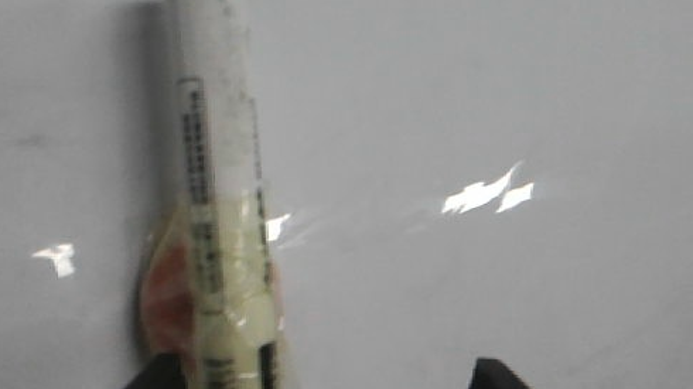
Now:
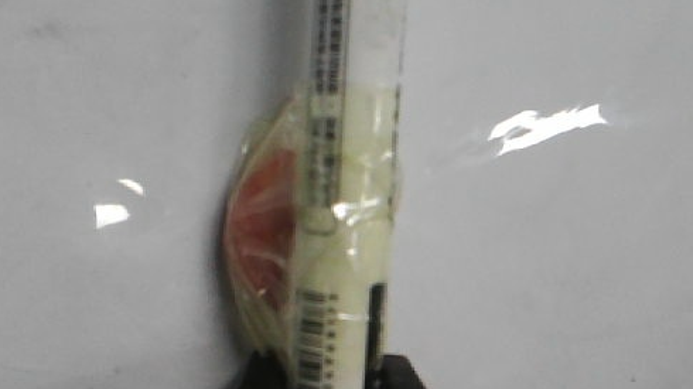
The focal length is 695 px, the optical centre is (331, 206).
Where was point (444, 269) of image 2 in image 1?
[327, 330]
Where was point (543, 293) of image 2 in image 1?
[410, 352]
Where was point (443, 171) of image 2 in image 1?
[328, 250]
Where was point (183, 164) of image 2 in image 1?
[112, 239]
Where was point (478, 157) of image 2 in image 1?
[358, 239]
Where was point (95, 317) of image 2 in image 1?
[30, 362]
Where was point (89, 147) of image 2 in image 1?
[36, 224]
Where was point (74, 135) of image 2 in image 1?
[24, 213]
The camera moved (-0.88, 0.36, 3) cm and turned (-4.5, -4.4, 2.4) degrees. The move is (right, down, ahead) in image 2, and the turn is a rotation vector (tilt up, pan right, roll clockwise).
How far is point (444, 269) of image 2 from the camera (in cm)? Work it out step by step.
In image 1: (327, 330)
Lens distortion: small
Without the rotation = (327, 330) rotated by (4.5, 4.4, -2.4) degrees = (384, 274)
Shift in x = 384 − 444 = -60 px
Pixels from centre = 384 − 331 = 53 px
Depth = (focal length × move right − pixels from centre × move ahead) ÷ shift = (695 × (-0.88) − 53 × 3) ÷ (-60) = (-611.6 − 159) ÷ (-60) = -770.6 ÷ (-60) = 12.8 cm
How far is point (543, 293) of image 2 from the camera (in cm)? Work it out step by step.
In image 1: (410, 352)
Lens distortion: small
Without the rotation = (410, 352) rotated by (4.5, 4.4, -2.4) degrees = (468, 293)
Shift in x = 468 − 543 = -75 px
Pixels from centre = 468 − 331 = 137 px
Depth = (focal length × move right − pixels from centre × move ahead) ÷ shift = (695 × (-0.88) − 137 × 3) ÷ (-75) = (-611.6 − 411) ÷ (-75) = -1022.6 ÷ (-75) = 13.6 cm
